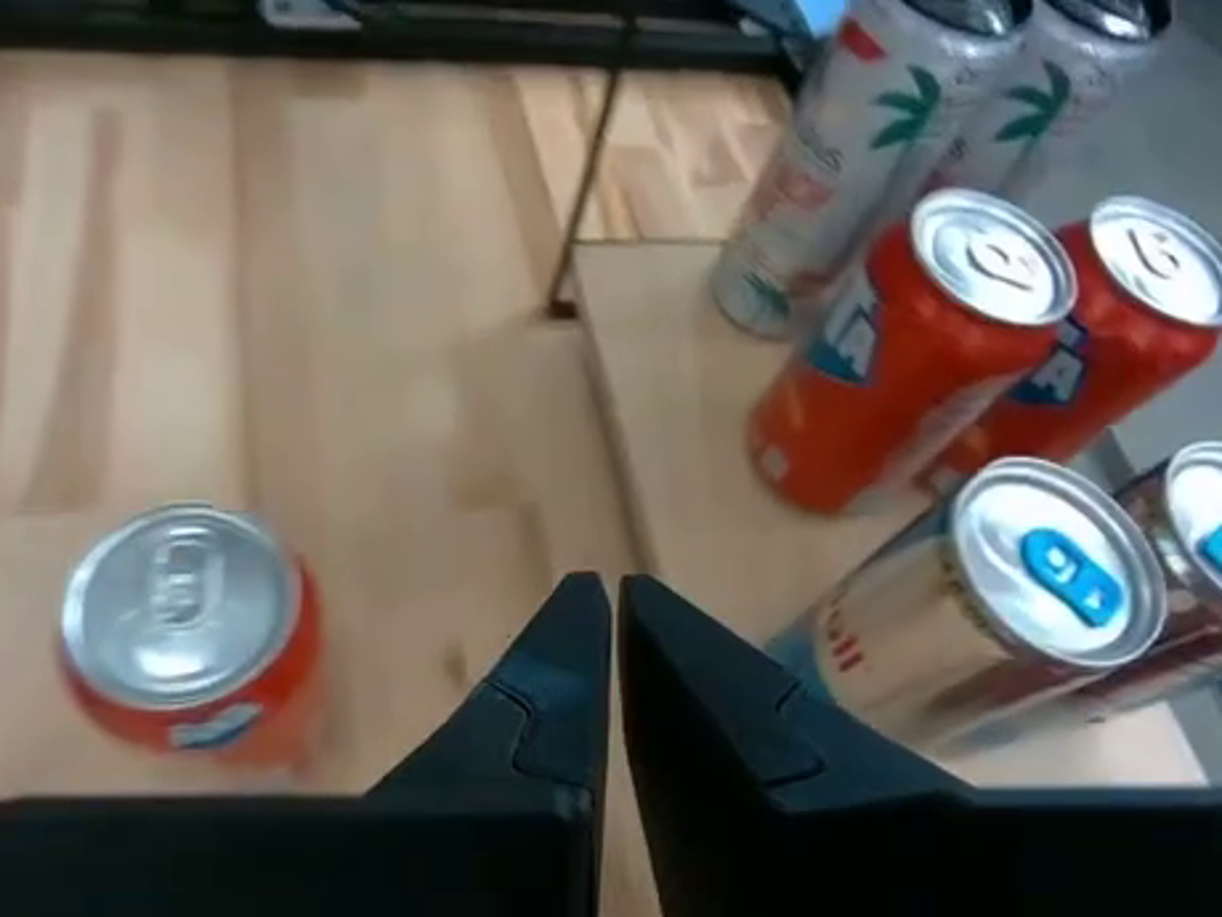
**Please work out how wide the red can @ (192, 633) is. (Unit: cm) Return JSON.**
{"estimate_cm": 6.2}

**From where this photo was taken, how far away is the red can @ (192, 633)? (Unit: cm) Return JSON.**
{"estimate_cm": 20.7}

